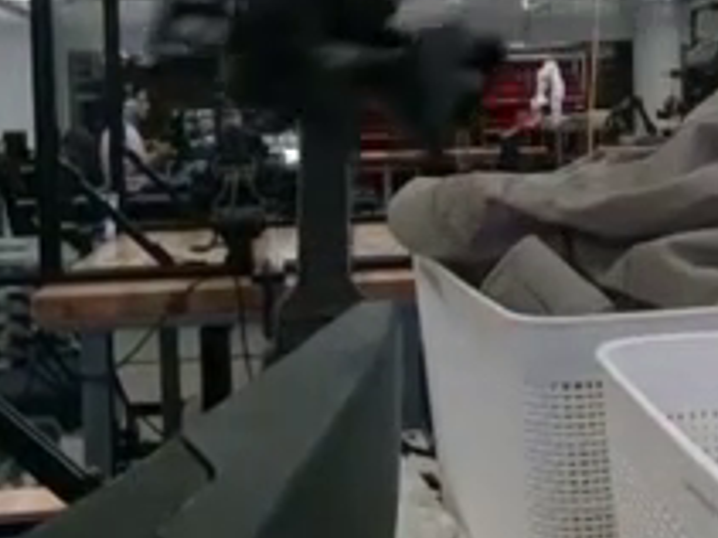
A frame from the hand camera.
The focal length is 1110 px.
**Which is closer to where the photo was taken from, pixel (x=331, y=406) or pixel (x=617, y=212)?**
pixel (x=331, y=406)

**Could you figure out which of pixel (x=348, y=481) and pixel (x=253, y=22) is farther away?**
pixel (x=253, y=22)

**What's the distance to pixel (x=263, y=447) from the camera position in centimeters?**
7.5

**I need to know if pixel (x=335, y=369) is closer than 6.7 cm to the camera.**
No.

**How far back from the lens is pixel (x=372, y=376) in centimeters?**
9.1

